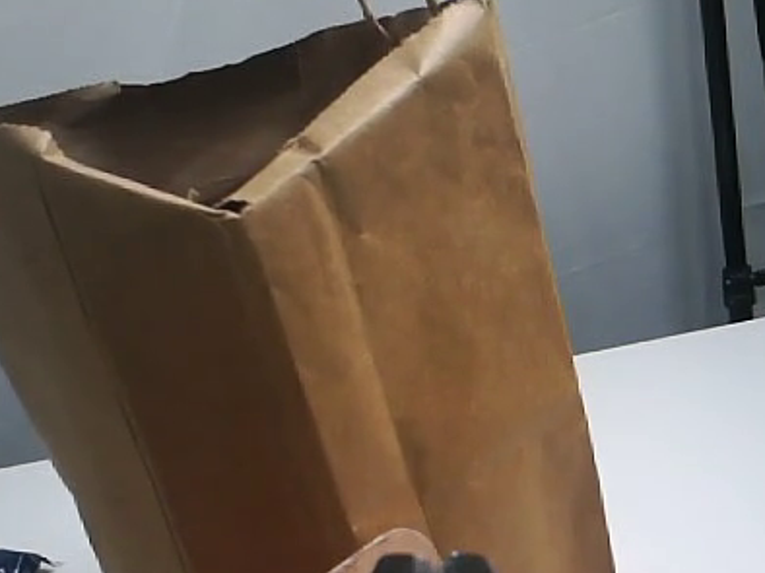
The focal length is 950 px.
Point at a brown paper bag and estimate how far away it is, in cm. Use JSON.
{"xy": [259, 280], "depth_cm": 22.7}
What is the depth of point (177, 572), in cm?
28.0
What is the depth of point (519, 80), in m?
0.89
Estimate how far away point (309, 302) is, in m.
0.24
